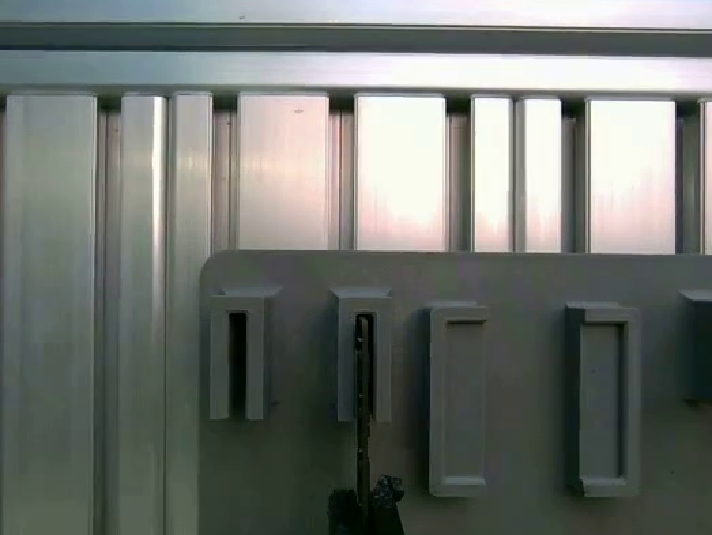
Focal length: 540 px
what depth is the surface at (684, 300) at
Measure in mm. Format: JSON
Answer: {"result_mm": 183}
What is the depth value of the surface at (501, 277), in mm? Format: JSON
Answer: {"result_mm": 178}
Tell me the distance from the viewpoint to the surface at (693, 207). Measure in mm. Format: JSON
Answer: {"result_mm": 193}
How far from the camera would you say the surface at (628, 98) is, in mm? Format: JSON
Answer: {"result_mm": 191}
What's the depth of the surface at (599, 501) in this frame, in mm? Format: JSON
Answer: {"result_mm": 178}
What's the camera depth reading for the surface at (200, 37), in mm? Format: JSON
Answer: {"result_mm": 184}
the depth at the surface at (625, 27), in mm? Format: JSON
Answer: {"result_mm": 191}
